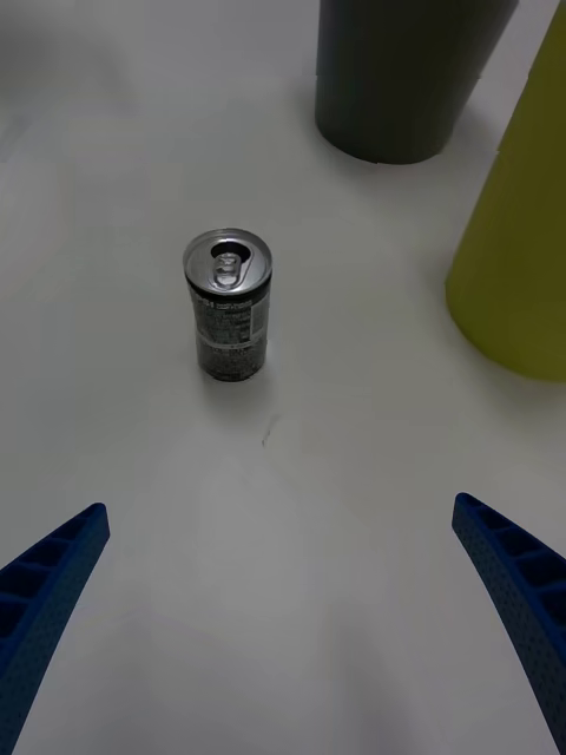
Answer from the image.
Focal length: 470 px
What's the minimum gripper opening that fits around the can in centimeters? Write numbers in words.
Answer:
five centimetres
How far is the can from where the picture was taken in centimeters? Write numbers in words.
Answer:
twenty-six centimetres
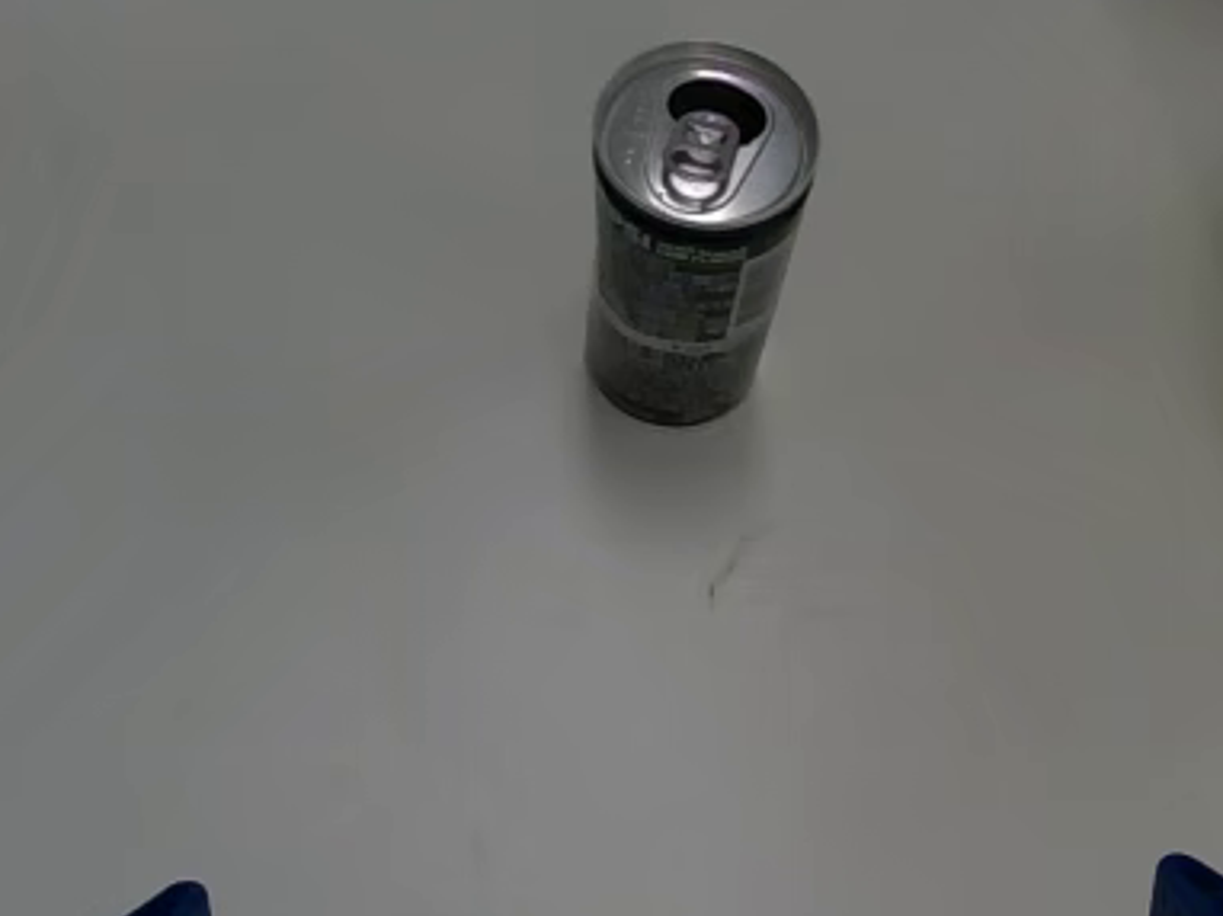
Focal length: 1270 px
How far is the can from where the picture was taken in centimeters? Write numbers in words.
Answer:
twenty-eight centimetres
